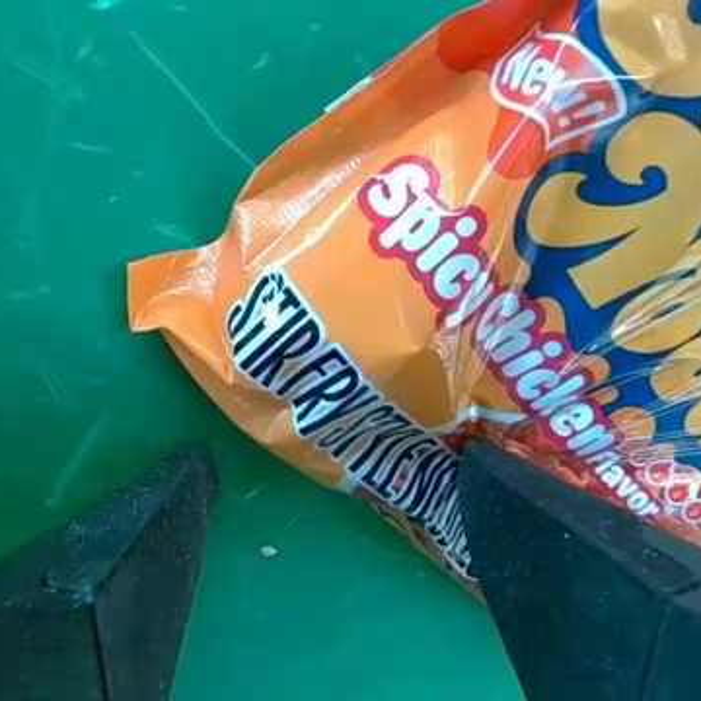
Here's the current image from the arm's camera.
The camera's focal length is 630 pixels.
As seen by the hand camera, should the hand move up or down to line up on the pale multicoloured Maruchan packet?
up
State the lateral offset of the pale multicoloured Maruchan packet with respect to the gripper tips.
right by 3.3 cm
